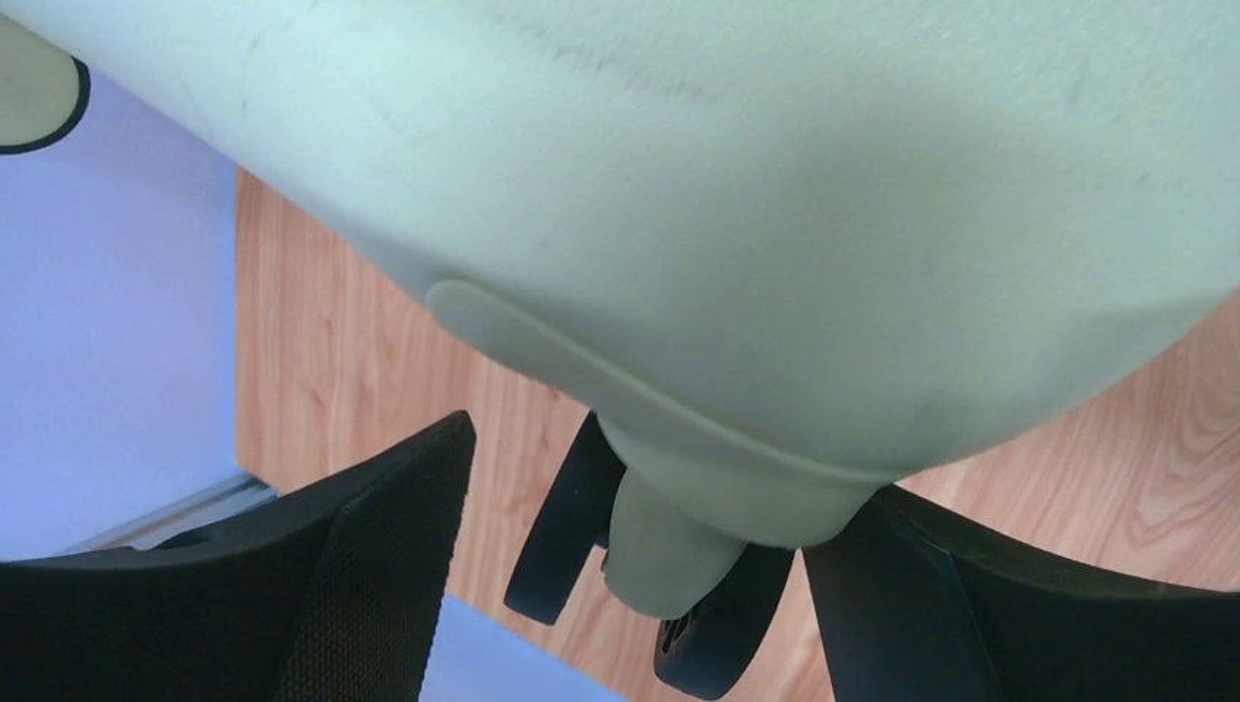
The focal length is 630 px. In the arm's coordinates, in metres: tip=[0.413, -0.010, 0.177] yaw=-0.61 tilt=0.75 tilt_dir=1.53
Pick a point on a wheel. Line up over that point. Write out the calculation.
Wheel: pixel (575, 512)
Spot straight below the gripper: (628, 436)
Error right in the image ≈ 0.006 m, after correcting for the viewing angle (in raw pixels, the point is left of the landing spot)
Error up in the image ≈ -0.003 m
Image right, in the arm's axes = (cos(yaw), sin(yaw)) = (cos(-0.61), sin(-0.61)) = (0.820, -0.573)
Image up, in the arm's axes = (-sin(yaw), cos(yaw)) = (0.573, 0.820)
Move = error right × image right + error up × image up = 0.006 × (0.820, -0.573) + (-0.003) × (0.573, 0.820) = (0.003, -0.006) m
Goal = tip + move = (0.413, -0.010) + (0.003, -0.006) = (0.416, -0.016) m
Distance to move = √(0.003² + (-0.006)²) = 0.007 m
Lined up to begin with (within 0.02 m)? 0.007 < 0.02, so yes
